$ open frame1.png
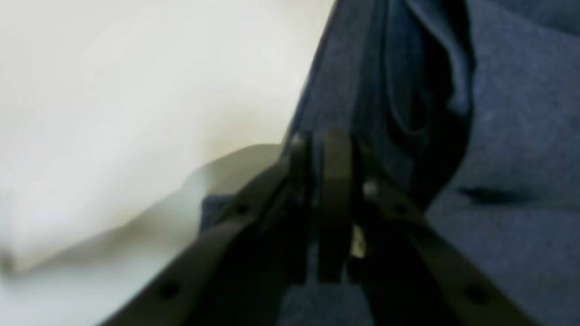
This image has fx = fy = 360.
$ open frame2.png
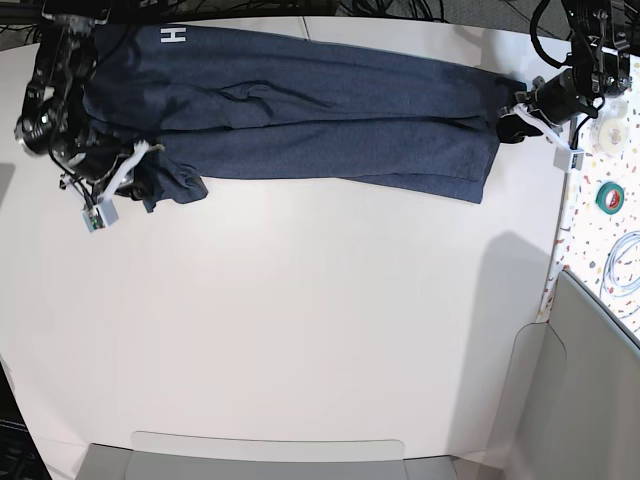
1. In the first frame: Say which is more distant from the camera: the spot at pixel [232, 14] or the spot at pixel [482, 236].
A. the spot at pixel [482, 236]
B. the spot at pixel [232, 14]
A
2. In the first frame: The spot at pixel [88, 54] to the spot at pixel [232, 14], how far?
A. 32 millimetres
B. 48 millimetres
B
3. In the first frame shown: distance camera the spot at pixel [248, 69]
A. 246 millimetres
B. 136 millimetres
B
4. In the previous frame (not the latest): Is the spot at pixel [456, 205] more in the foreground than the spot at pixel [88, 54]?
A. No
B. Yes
A
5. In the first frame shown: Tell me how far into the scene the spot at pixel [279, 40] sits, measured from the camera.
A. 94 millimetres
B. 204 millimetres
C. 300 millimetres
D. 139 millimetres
D
